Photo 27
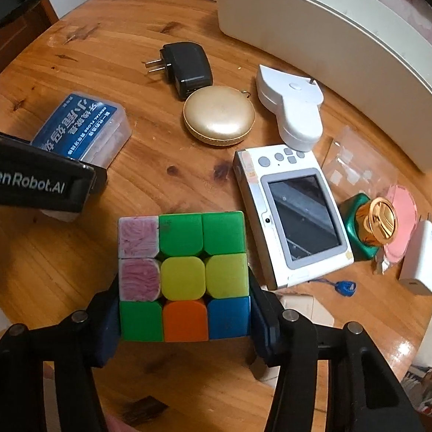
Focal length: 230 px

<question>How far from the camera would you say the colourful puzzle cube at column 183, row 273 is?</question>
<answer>86 mm</answer>
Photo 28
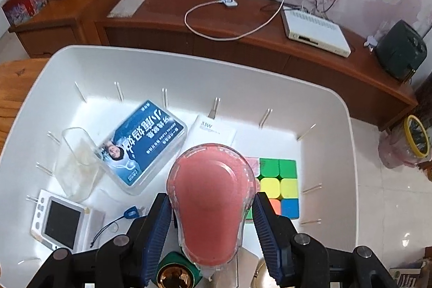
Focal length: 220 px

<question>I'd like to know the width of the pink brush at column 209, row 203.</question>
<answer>42 mm</answer>
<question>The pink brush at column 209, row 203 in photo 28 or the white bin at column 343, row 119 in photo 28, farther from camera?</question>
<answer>The white bin</answer>
